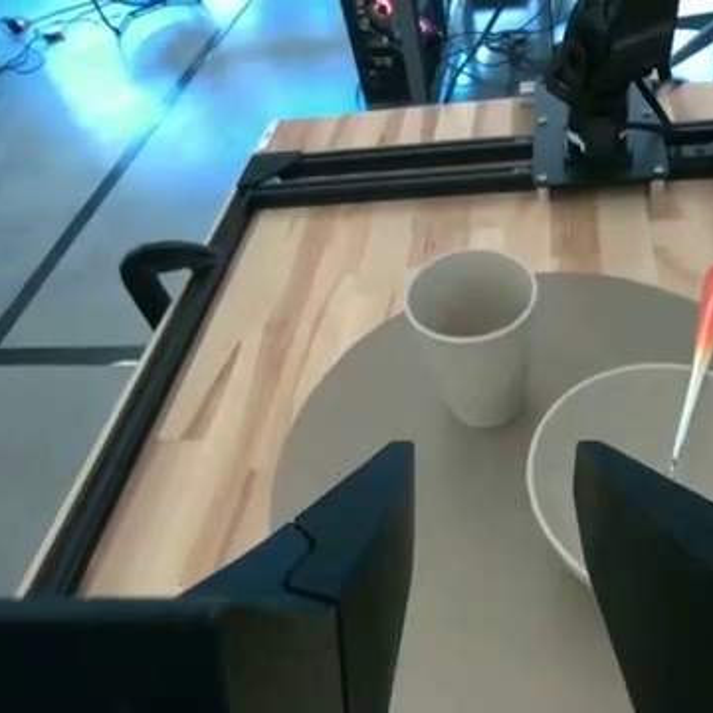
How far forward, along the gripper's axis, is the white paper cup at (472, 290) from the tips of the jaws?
About 33.5 cm.
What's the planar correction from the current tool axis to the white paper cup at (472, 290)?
Right by 1.1 cm, down by 4.8 cm.
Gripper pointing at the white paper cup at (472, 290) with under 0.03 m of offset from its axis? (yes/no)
No.
